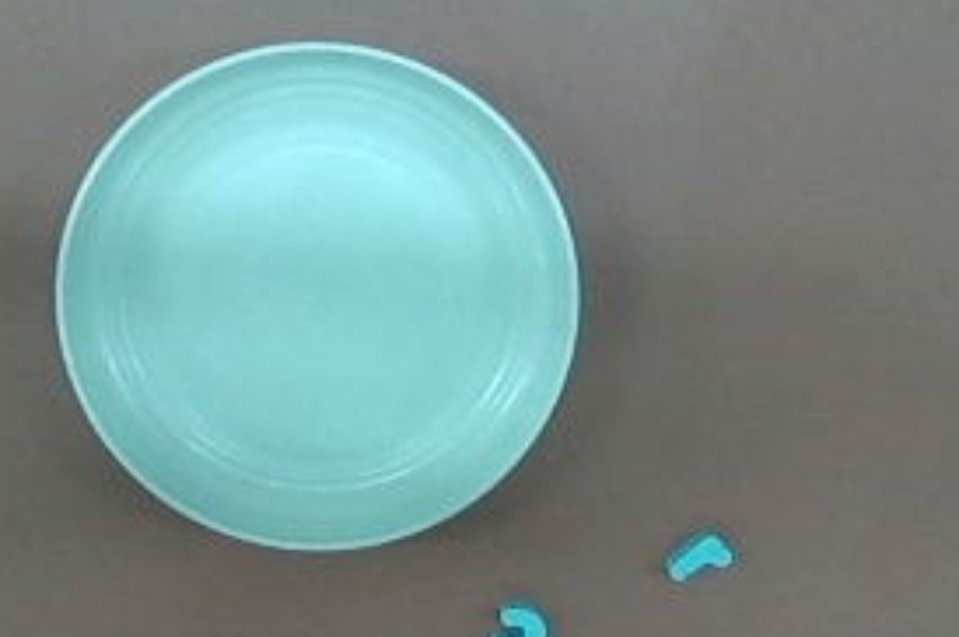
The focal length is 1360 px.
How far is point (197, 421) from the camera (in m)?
0.543
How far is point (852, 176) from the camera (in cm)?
54.1
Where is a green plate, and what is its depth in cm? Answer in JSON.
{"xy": [320, 274], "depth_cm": 53.4}
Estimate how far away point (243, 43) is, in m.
0.516
